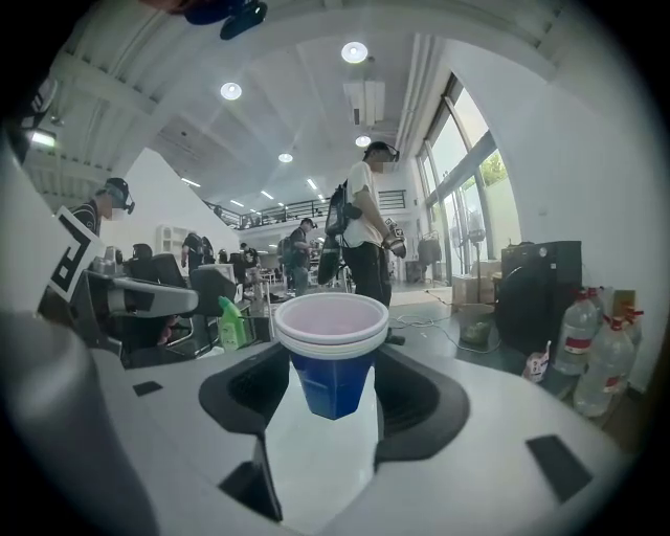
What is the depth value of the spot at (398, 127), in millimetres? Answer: Along the camera's viewing axis, the spot at (398, 127) is 3895 mm out.
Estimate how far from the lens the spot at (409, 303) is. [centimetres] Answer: From the lens, the spot at (409, 303) is about 260.9 cm away.
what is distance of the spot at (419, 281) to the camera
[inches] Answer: The distance from the camera to the spot at (419, 281) is 180.7 in.
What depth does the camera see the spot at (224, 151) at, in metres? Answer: The estimated depth of the spot at (224, 151) from the camera is 4.418 m.
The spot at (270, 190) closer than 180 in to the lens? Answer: No.
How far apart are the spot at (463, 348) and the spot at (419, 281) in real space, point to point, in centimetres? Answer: The actual distance between the spot at (463, 348) and the spot at (419, 281) is close to 381.0 cm.
